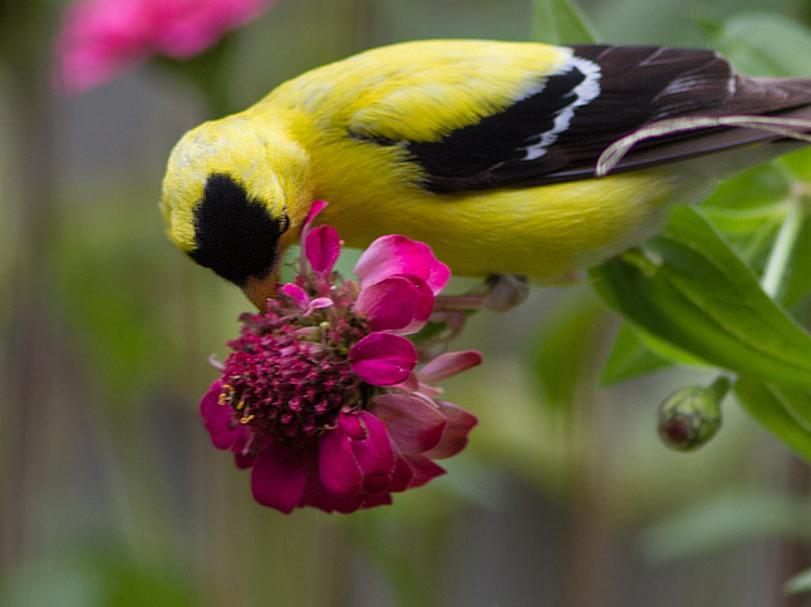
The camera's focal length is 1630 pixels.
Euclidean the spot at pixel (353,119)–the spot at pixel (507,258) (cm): 3.3
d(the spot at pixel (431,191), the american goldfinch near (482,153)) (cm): 1.0
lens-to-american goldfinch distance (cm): 25.2
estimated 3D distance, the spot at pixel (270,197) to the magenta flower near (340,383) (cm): 3.1
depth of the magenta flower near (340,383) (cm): 22.2
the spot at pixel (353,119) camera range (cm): 25.5
